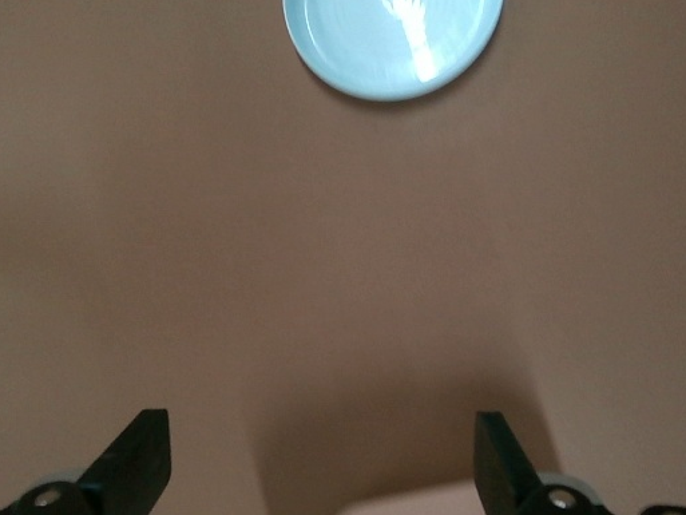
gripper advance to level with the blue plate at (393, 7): 30.0 cm
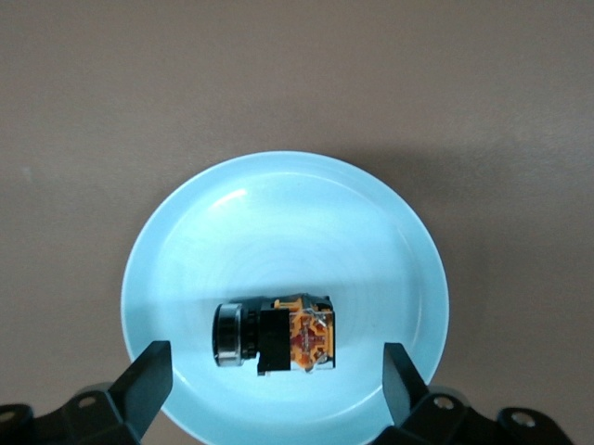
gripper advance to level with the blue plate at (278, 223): 4.9 cm
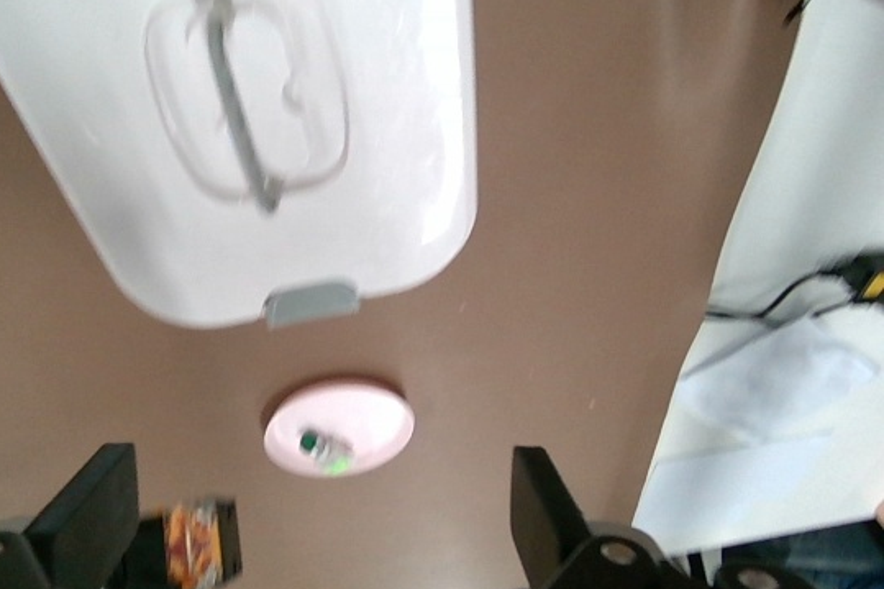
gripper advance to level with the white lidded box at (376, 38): 17.6 cm
